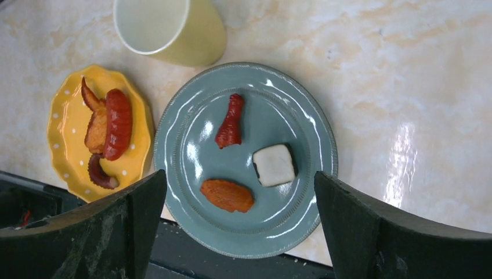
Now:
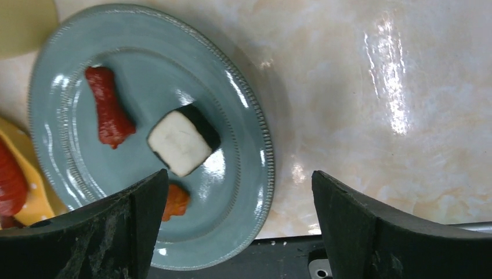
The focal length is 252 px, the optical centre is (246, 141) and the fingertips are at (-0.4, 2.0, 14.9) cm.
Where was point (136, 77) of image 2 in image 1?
[258, 110]
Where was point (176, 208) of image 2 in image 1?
[243, 206]
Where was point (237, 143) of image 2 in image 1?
[310, 175]
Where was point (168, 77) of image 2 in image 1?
[280, 120]
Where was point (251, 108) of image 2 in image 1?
[330, 157]
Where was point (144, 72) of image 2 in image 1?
[266, 110]
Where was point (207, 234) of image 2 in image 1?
[255, 234]
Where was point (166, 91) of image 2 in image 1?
[275, 128]
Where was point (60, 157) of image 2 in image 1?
[172, 137]
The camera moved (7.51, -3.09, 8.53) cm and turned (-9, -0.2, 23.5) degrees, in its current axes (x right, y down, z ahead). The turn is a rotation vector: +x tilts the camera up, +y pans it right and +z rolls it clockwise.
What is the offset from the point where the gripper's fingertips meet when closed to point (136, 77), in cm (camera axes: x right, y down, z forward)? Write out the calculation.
Match in image 1: (258, 110)
Lens distortion: small
Corrected for the turn = (258, 110) rotated by (9, 0.2, -23.5) degrees = (237, 67)
Disparity in x = 237 - 136 = 101 px
Pixels from centre = 237 - 246 = -9 px
Depth = (focal length × move right - pixels from centre × move ahead) / disparity = (252 × 7.51 - (-9) × 8.53) / 101 = (1892.52 - (-76.77)) / 101 = 1969.29 / 101 = 19.5 cm
Right of the camera = (x - centre x) × depth / focal length = (136 - 246) × 19.5 / 252 = -8.5 cm
Down from the camera = (y - centre y) × depth / focal length = (77 - 141) × 19.5 / 252 = -5.0 cm
From the fingertips = (right, down, depth) - fingertips = (-8.5, -5.0, 19.5) - (-0.4, 2.0, 14.9) = (-8.1, -7.0, 4.6) cm
Would the fingertips close on that exact spot? no
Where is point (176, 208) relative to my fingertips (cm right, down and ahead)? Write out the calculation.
Match in image 1: (243, 206)
Lens distortion: small
Corrected for the turn = (243, 206) rotated by (9, 0.2, -23.5) degrees = (262, 162)
Disparity in x = 262 - 176 = 86 px
Pixels from centre = 262 - 246 = 16 px
Depth = (focal length × move right - pixels from centre × move ahead) / disparity = (252 × 7.51 - 16 × 8.53) / 86 = (1892.52 - 136.48) / 86 = 1756.04 / 86 = 20.4 cm
Right of the camera = (x - centre x) × depth / focal length = (176 - 246) × 20.4 / 252 = -5.7 cm
Down from the camera = (y - centre y) × depth / focal length = (208 - 141) × 20.4 / 252 = 5.4 cm
From the fingertips = (right, down, depth) - fingertips = (-5.7, 5.4, 20.4) - (-0.4, 2.0, 14.9) = (-5.3, 3.4, 5.5) cm
Would the fingertips close on that exact spot? no
